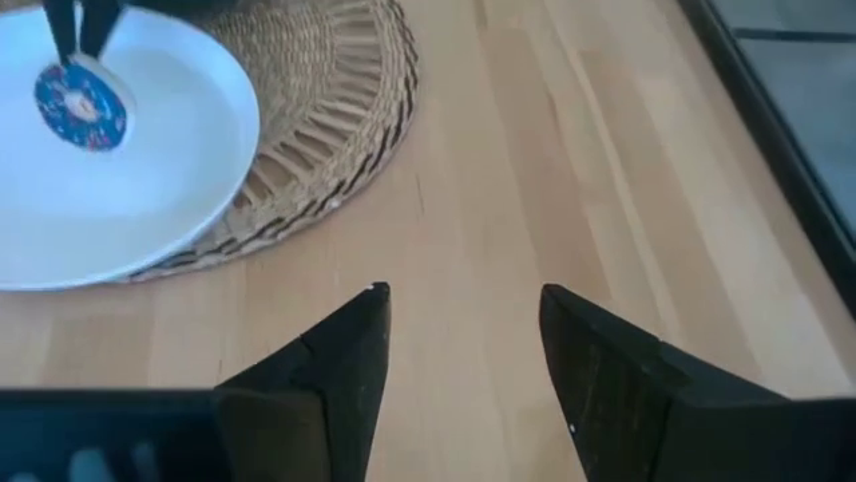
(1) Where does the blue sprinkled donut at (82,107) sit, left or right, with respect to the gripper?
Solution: left
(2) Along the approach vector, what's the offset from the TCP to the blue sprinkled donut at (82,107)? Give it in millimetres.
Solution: 126 millimetres
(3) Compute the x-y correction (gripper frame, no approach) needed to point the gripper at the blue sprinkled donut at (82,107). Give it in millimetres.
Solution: left by 182 millimetres, up by 42 millimetres
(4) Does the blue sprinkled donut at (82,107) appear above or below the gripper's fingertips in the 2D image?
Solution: above
